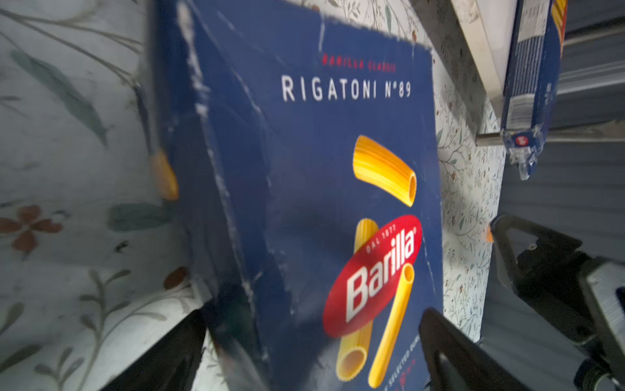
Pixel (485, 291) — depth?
61.3 cm
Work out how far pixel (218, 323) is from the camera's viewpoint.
8.0 cm
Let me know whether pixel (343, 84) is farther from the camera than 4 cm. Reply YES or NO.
YES
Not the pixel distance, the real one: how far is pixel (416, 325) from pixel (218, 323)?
11.3 cm
